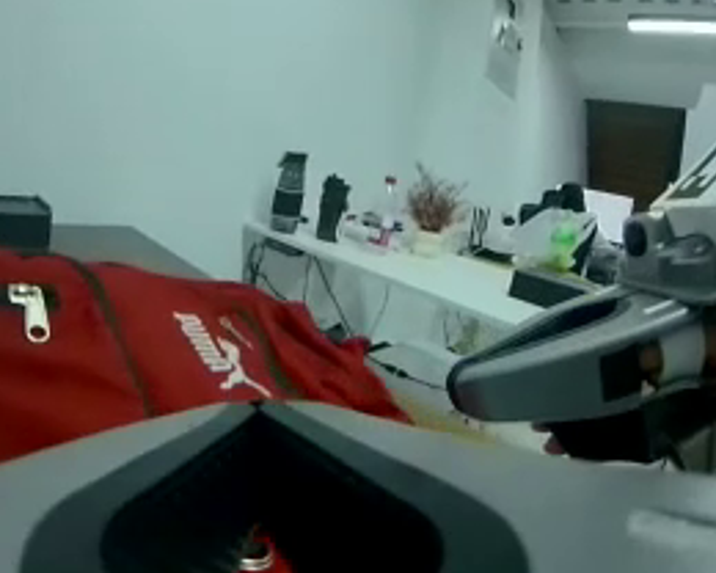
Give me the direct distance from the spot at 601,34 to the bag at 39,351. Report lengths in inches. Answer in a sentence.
The distance of the spot at 601,34 from the bag at 39,351 is about 188.0 inches.
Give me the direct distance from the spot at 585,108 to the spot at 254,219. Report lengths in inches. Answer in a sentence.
The distance of the spot at 585,108 from the spot at 254,219 is about 189.1 inches.
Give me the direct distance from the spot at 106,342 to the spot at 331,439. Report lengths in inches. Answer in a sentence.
The distance of the spot at 106,342 from the spot at 331,439 is about 7.5 inches.
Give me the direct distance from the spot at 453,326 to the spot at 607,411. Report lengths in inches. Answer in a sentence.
The distance of the spot at 453,326 from the spot at 607,411 is about 85.3 inches.
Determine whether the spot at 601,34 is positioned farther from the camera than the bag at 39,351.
Yes.
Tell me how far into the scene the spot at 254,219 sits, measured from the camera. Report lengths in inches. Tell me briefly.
The depth at the spot at 254,219 is 51.1 inches.
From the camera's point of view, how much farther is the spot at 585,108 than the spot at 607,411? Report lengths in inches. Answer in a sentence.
The distance from the camera to the spot at 585,108 minus the distance to the spot at 607,411 comes out to 172.9 inches.
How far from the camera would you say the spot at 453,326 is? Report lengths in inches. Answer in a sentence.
The distance from the camera to the spot at 453,326 is 90.3 inches.
